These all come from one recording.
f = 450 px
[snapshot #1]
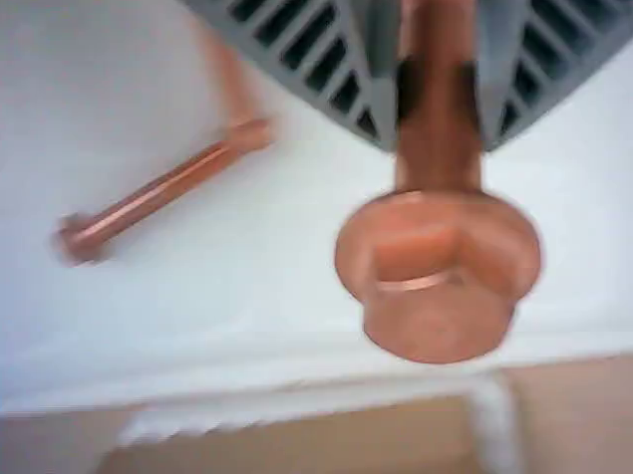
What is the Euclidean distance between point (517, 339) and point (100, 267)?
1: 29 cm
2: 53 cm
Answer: 1
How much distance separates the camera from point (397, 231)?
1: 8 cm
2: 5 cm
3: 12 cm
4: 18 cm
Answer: 1
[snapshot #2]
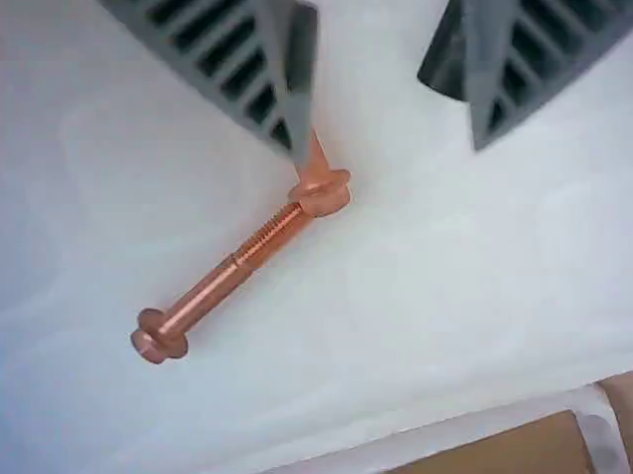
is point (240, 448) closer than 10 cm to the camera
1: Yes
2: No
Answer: 2
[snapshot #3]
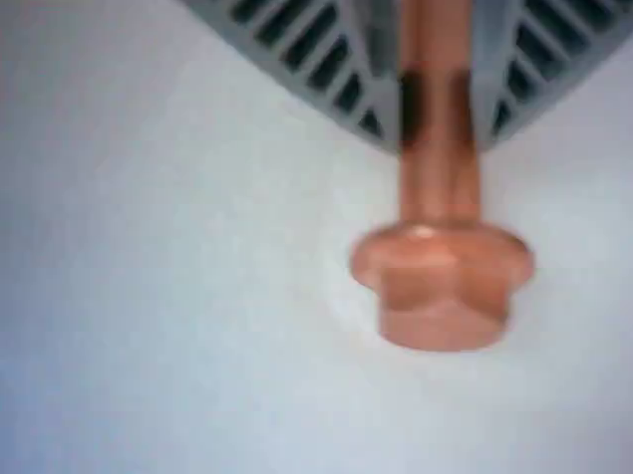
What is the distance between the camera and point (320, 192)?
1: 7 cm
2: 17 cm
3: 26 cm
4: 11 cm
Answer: 4
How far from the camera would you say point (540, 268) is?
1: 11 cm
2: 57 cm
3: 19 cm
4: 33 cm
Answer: 1
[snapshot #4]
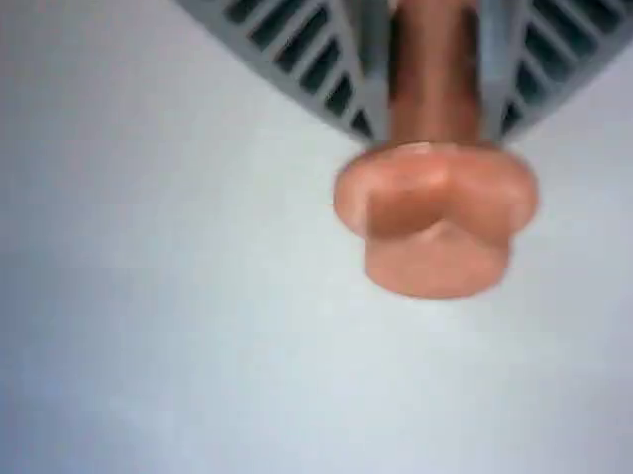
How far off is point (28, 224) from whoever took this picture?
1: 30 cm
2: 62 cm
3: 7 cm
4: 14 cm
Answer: 4
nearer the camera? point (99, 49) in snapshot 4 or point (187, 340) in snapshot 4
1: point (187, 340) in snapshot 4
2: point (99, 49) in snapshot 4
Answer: 2
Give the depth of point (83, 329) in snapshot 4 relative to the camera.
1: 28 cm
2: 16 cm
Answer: 2
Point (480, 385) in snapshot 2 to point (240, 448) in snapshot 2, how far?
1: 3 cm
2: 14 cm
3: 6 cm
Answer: 2
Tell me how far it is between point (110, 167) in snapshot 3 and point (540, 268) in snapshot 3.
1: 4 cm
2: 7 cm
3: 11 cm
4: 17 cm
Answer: 3
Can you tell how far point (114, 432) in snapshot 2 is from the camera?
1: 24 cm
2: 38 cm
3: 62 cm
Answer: 1
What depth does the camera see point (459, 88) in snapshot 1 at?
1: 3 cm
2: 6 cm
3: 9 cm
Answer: 3
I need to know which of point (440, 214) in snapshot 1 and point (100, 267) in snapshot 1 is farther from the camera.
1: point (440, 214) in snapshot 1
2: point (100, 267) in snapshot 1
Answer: 2
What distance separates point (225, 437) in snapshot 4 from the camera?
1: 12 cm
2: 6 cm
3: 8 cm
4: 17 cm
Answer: 4
